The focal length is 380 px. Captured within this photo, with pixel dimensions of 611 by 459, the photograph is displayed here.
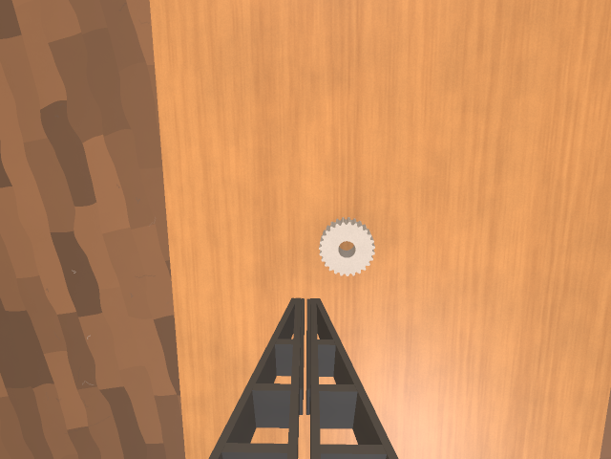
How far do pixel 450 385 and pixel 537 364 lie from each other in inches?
2.13

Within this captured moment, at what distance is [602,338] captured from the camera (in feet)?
0.744

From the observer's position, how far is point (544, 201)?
215mm

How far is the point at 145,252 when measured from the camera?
24.3 centimetres

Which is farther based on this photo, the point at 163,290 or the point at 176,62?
the point at 163,290

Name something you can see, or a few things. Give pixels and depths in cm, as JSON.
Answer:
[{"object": "gear", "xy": [348, 256], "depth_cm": 21.5}]

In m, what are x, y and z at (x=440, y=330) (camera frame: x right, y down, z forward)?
(0.084, 0.062, 0.235)

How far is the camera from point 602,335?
226mm

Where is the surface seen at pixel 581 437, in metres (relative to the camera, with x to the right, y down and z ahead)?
(0.175, 0.131, 0.240)

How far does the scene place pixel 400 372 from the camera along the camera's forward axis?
242mm

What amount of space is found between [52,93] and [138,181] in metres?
0.073

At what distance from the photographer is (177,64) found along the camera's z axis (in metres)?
0.219

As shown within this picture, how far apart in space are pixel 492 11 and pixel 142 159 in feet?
0.697

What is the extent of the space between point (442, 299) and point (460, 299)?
11 mm

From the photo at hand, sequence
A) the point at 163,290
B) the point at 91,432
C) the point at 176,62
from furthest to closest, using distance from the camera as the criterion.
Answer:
the point at 91,432 > the point at 163,290 > the point at 176,62

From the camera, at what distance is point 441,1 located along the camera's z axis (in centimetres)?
20.1

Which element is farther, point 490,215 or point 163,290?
point 163,290

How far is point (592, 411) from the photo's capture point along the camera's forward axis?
0.773 feet
